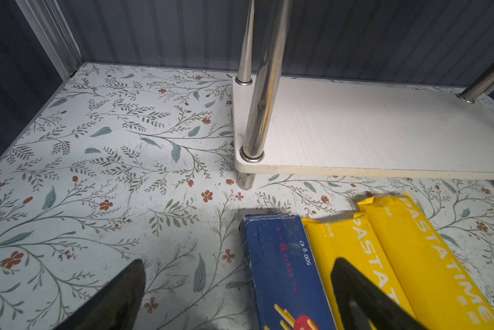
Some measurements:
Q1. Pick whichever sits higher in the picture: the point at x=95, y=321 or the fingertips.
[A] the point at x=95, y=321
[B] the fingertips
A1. B

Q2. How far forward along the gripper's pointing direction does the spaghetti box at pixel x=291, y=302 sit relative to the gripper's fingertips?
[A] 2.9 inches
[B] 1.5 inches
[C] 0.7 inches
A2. B

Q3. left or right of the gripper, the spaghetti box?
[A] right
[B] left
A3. A

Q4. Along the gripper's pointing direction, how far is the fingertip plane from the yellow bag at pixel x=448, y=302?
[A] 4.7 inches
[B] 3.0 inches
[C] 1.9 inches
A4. C

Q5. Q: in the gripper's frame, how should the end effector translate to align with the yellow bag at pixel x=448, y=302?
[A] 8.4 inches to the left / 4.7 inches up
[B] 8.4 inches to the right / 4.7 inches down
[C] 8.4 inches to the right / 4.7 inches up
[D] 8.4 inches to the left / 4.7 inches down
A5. B

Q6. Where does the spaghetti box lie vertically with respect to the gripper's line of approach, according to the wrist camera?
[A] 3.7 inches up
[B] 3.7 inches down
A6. B

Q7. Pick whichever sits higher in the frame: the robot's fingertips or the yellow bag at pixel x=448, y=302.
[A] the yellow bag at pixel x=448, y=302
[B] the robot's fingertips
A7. B

